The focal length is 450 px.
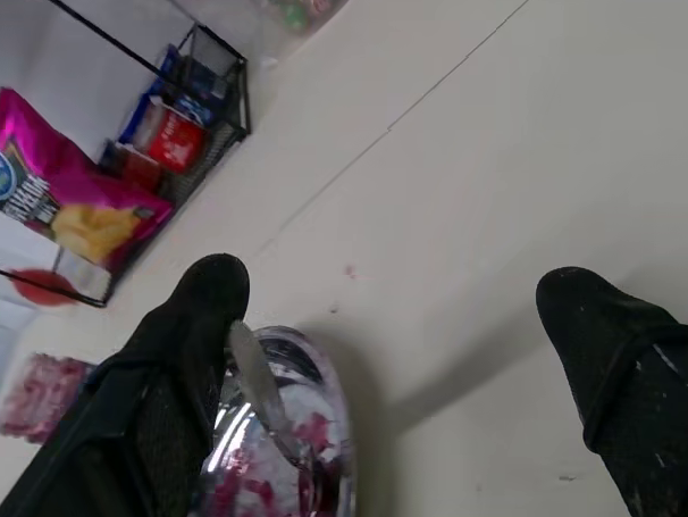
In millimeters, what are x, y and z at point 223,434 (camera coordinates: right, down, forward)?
(-60, 88, 222)

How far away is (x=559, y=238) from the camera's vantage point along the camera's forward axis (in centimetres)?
14.5

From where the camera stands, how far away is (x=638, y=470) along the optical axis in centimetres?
6.6

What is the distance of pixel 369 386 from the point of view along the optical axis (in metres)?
0.173

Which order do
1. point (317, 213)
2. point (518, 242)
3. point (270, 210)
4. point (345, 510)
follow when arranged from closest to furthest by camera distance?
point (345, 510) < point (518, 242) < point (317, 213) < point (270, 210)

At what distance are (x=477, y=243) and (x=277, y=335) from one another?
9.2 centimetres

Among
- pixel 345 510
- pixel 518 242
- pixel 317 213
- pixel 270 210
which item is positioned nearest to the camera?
pixel 345 510

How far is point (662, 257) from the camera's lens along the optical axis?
0.120m

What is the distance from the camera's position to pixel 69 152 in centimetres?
45.3

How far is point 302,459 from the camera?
0.169m

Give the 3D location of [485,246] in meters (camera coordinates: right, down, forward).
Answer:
(0.052, -0.004, 0.164)

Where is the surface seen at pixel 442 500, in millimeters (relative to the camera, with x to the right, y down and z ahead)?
(29, 72, 133)

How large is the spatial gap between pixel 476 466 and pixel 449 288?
6.2 cm

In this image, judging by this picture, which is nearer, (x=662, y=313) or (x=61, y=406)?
(x=662, y=313)

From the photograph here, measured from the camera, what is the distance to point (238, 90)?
0.480 metres

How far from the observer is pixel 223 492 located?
0.694ft

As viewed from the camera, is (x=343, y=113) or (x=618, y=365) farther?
(x=343, y=113)

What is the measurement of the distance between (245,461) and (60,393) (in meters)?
0.152

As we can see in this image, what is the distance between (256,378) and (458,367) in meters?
0.078

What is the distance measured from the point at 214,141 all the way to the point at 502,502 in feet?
1.489

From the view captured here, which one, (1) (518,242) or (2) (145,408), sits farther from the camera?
(1) (518,242)

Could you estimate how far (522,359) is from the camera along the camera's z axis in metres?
0.135

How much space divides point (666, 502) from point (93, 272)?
1.979 ft
